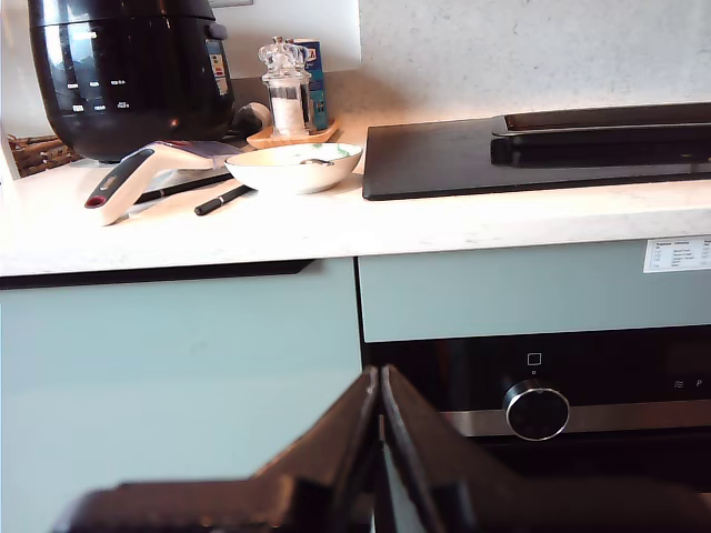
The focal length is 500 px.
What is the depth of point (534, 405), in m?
0.405
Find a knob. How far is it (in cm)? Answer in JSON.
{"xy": [537, 410], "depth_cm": 40.7}
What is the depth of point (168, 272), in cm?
39.0
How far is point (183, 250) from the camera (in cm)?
37.0
